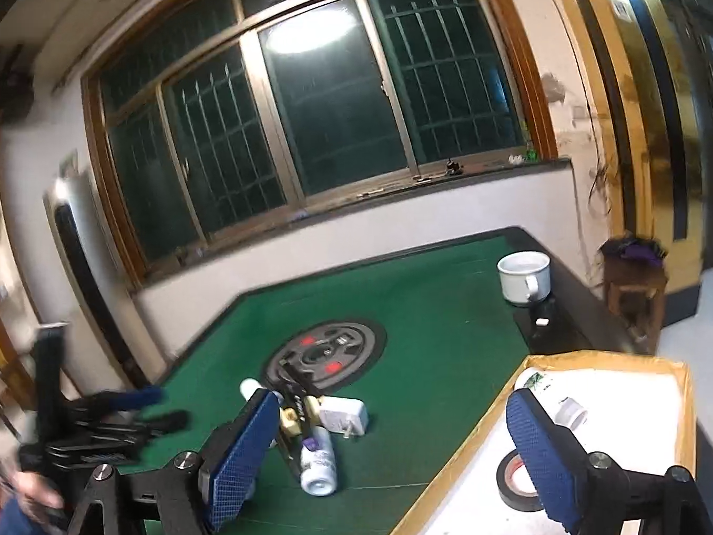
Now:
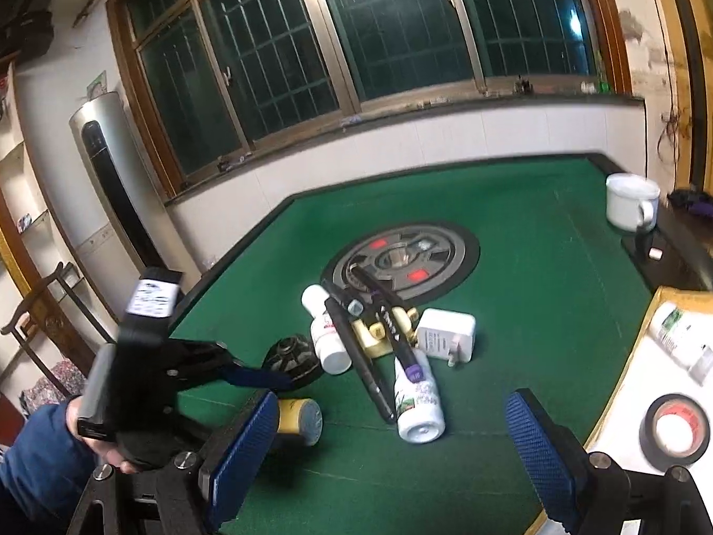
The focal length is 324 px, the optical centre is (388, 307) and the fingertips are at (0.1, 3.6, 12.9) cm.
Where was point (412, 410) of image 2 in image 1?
[308, 470]
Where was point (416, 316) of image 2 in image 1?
[321, 402]
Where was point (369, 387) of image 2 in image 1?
[285, 456]
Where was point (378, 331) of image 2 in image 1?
[291, 414]
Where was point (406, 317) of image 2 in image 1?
[316, 403]
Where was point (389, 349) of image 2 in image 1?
[299, 427]
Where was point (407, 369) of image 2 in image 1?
[305, 441]
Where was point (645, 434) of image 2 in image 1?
[497, 483]
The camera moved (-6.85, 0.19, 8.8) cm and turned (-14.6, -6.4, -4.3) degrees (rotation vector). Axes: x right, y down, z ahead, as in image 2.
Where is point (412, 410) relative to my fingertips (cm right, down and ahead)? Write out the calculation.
Same point in image 1: (308, 470)
Lens distortion: too large to triangulate
Estimated depth ≈ 22.4 cm
Right of the camera ≈ 1.7 cm
Down from the camera ≈ 7.4 cm
Offset = (right, down, depth) - fingertips = (1.7, 7.4, 22.4) - (0.1, 3.6, 12.9) = (1.6, 3.8, 9.5) cm
Between the fingers? no
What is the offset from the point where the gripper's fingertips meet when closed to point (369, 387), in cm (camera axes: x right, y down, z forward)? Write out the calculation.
Same point in image 1: (285, 456)
Lens distortion: too large to triangulate
Estimated depth ≈ 26.8 cm
Right of the camera = (x - centre x) * depth / focal length = (369 - 388) * 26.8 / 324 = -1.6 cm
Down from the camera = (y - centre y) * depth / focal length = (387 - 307) * 26.8 / 324 = 6.6 cm
Offset = (right, down, depth) - fingertips = (-1.6, 6.6, 26.8) - (0.1, 3.6, 12.9) = (-1.7, 3.0, 13.9) cm
Between the fingers? no
